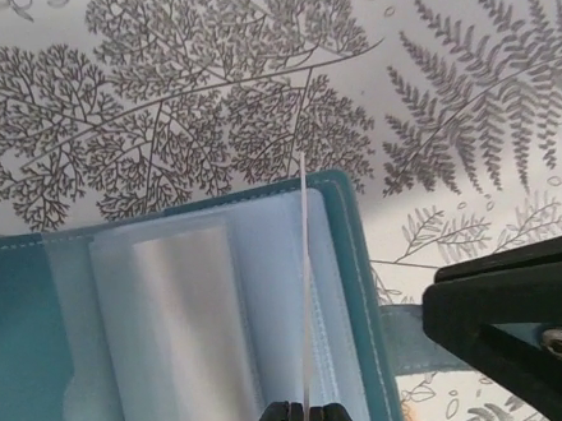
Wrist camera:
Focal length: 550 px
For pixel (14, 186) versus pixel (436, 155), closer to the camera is pixel (14, 186).
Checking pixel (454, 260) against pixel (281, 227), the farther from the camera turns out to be pixel (454, 260).
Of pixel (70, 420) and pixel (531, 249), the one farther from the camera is pixel (70, 420).
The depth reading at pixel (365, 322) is 152 mm.
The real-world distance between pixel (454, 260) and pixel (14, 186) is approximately 170 mm.
